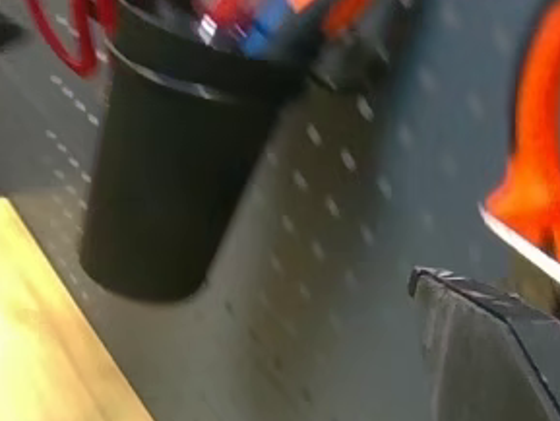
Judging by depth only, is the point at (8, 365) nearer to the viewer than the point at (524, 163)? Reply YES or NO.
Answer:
NO
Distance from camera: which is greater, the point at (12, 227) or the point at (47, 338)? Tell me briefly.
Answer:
Probably the point at (12, 227).
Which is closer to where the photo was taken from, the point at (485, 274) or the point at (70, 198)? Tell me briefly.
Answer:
The point at (485, 274), it seems.
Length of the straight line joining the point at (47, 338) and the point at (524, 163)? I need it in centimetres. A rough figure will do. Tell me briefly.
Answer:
Around 43 cm, point to point.
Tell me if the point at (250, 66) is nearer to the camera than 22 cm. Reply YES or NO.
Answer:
NO
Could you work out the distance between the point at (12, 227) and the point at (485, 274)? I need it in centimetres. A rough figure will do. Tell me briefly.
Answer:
Straight line: 51 cm.
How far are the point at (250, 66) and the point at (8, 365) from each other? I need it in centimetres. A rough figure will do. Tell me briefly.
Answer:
Approximately 37 cm.
